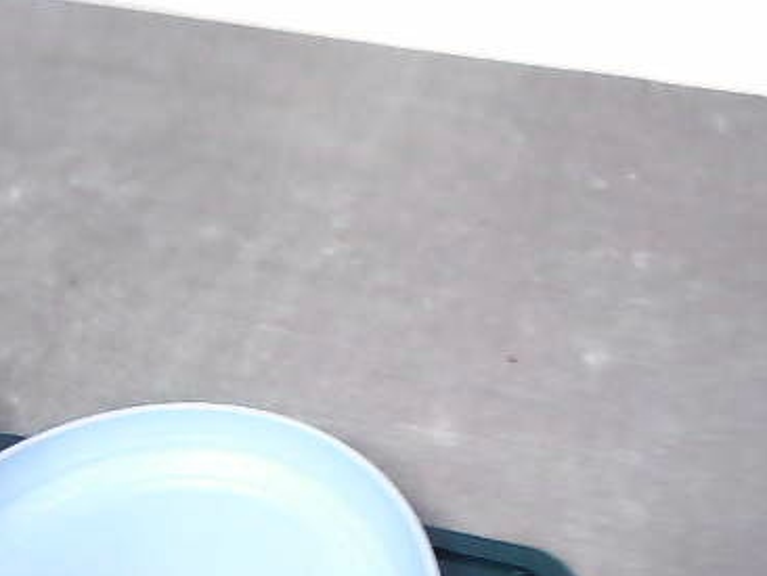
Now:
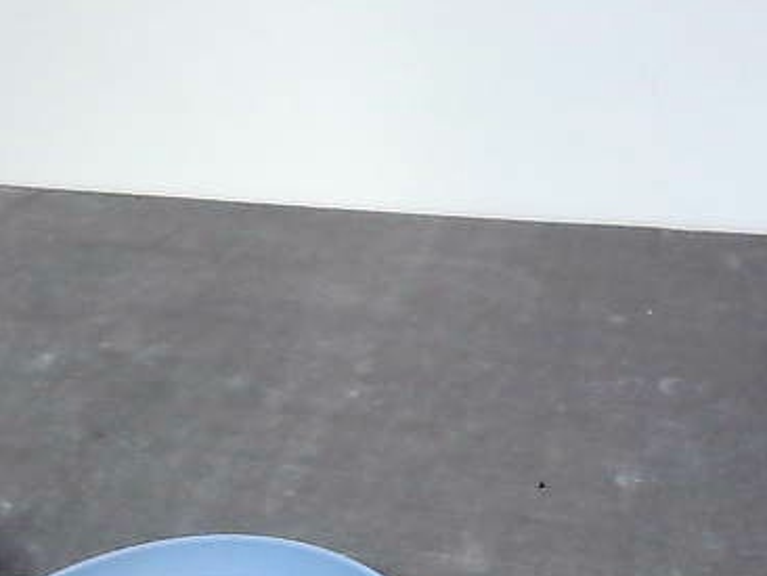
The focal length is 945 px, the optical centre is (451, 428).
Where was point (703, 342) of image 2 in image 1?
[682, 213]
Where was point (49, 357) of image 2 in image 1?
[16, 192]
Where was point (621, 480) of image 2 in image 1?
[589, 358]
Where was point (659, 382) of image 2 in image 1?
[634, 255]
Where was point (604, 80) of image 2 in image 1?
out of view
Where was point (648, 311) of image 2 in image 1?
[631, 175]
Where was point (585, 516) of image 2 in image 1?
[553, 393]
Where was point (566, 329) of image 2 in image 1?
[547, 192]
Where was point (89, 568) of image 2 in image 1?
[72, 431]
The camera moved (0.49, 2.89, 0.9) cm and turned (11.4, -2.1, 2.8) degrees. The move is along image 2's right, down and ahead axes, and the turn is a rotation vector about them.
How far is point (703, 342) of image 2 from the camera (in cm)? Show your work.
Match in image 1: (682, 213)
Lens distortion: small
Without the rotation = (682, 213) rotated by (-11.4, 2.1, -2.8) degrees = (707, 392)
Parallax in y = 392 - 342 = 50 px
Pixels from centre = 392 - 428 = -36 px
Depth = (focal length × move down - pixels from centre × move ahead) / parallax = (945 × 2.89 - (-36) × 0.9) / 50 = (2731.05 - (-32.4)) / 50 = 2763.45 / 50 = 55.3 cm
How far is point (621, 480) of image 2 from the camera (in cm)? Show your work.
Match in image 1: (589, 358)
Lens distortion: small
Without the rotation = (589, 358) rotated by (-11.4, 2.1, -2.8) degrees = (626, 539)
Parallax in y = 539 - 480 = 59 px
Pixels from centre = 539 - 428 = 111 px
Depth = (focal length × move down - pixels from centre × move ahead) / parallax = (945 × 2.89 - 111 × 0.9) / 59 = (2731.05 - 99.9) / 59 = 2631.15 / 59 = 44.6 cm
